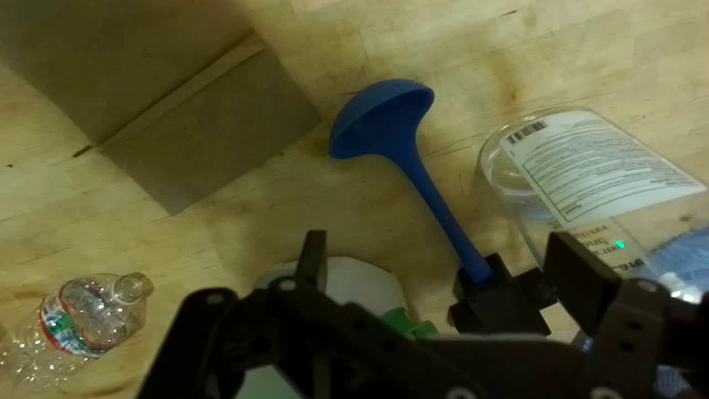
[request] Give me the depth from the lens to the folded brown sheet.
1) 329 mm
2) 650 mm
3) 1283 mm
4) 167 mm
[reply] 1
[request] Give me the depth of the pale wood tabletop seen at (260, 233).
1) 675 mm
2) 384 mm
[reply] 2
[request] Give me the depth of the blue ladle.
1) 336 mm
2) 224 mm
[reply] 1
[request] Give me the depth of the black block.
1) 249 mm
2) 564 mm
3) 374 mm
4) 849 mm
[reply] 3
